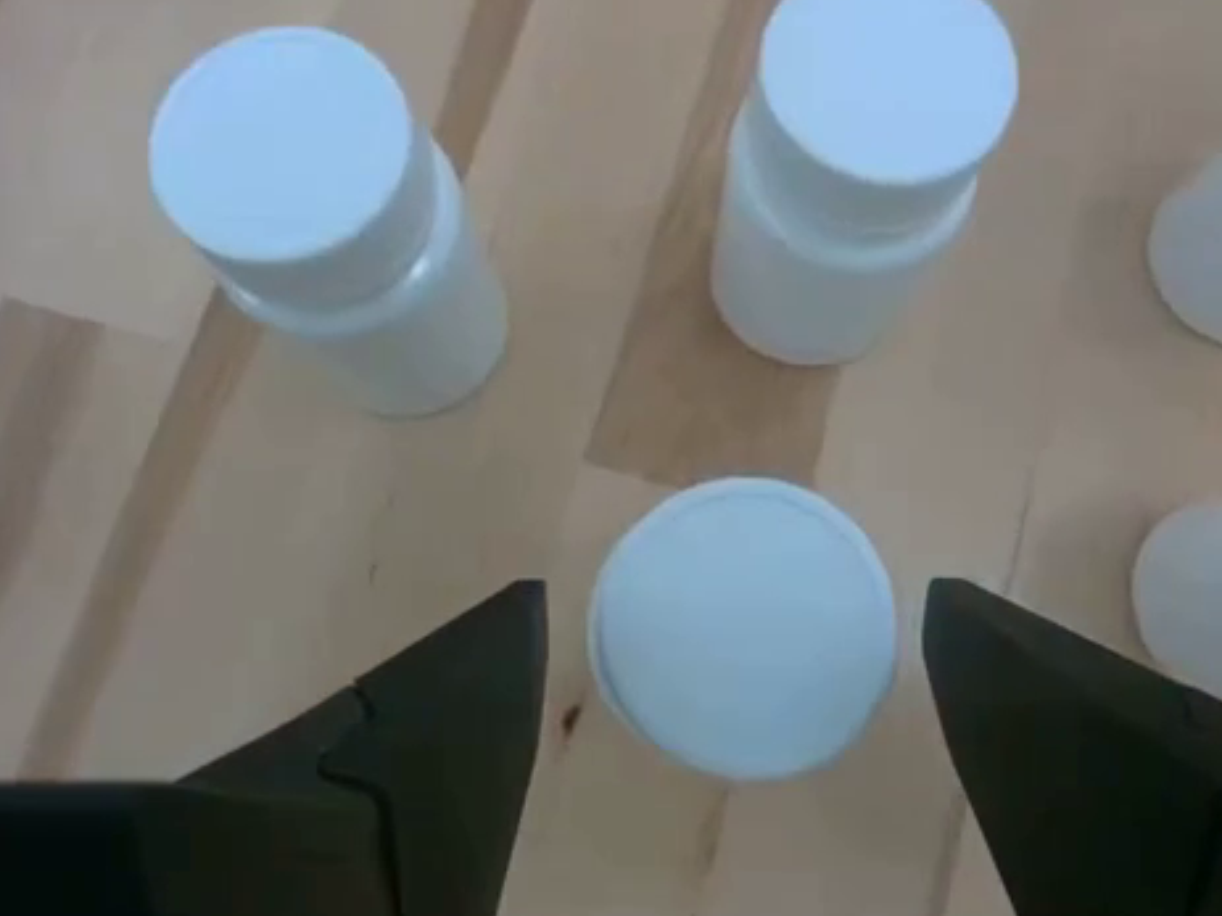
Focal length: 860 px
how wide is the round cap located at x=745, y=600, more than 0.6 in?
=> yes
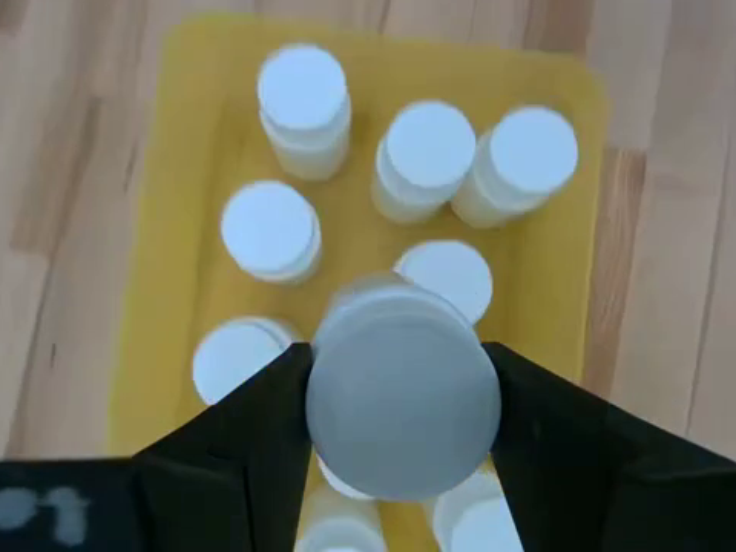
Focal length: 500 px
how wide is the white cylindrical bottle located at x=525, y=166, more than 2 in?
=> no
